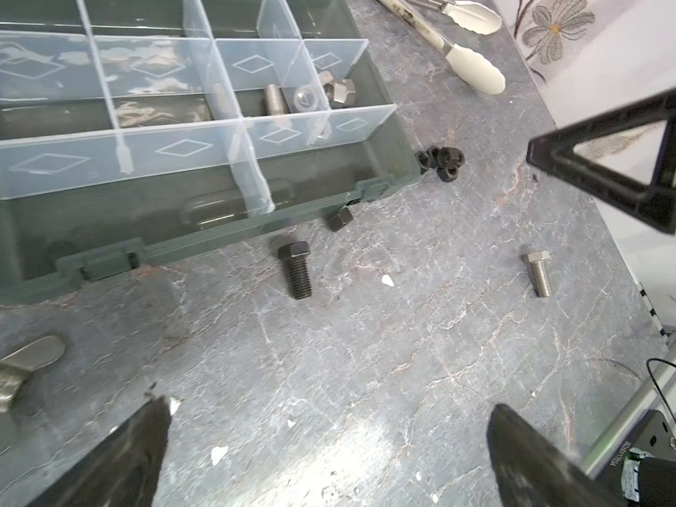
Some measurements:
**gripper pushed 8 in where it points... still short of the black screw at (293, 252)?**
no

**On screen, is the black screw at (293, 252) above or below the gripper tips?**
In the photo, the black screw at (293, 252) is above the gripper tips.

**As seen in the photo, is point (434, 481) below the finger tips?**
Yes.

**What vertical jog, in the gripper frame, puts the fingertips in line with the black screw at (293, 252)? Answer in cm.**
It's 3.2 cm down.

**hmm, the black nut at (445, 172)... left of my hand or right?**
right

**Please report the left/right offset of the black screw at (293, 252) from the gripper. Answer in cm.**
About 2.3 cm to the left.

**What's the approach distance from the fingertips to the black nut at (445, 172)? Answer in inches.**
Close to 11.2 in.

